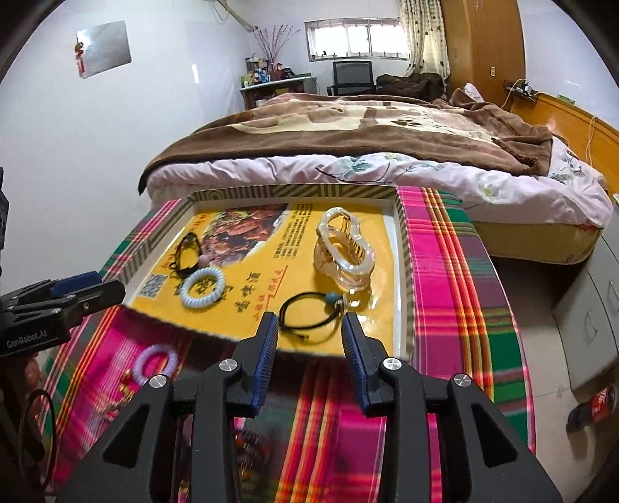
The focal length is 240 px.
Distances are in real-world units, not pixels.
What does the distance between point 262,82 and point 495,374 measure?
2868 mm

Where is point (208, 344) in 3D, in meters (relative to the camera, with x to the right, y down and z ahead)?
(-0.092, 0.079, 0.198)

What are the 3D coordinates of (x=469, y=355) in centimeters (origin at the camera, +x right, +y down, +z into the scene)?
(13.7, 8.1, 15.5)

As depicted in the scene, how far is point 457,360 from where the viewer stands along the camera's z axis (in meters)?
0.16

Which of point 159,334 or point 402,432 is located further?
point 159,334

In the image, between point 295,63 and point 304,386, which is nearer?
point 304,386

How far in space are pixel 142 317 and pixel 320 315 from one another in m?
0.19

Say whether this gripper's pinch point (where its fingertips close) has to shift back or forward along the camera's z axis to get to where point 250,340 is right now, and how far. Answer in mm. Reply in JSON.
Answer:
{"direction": "back", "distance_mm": 35}

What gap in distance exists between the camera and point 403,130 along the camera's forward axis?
763 millimetres

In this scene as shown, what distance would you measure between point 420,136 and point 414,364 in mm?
840

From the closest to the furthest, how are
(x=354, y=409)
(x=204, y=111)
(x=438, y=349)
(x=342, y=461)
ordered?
(x=342, y=461), (x=354, y=409), (x=438, y=349), (x=204, y=111)

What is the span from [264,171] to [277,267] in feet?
1.52

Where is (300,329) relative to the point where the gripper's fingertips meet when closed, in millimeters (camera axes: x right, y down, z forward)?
(-7, 21, 62)

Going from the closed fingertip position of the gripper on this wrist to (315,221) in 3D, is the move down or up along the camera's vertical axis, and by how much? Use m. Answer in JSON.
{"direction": "up", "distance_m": 0.086}

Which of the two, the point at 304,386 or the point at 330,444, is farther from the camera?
the point at 304,386

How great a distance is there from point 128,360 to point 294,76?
2875 millimetres

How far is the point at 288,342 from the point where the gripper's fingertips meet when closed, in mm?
71

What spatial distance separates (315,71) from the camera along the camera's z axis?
2.09m

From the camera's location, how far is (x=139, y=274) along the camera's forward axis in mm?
266

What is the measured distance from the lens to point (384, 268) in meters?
0.23

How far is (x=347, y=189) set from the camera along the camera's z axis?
1.011ft

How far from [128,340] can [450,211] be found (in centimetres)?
45.3

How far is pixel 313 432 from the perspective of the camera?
5.36 inches

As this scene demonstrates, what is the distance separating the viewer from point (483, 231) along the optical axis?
53.0 cm

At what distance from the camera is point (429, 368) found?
0.513 feet

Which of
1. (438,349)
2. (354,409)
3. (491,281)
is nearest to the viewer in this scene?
(354,409)

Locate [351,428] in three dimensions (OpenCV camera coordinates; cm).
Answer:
(3.1, 11.9, 13.5)
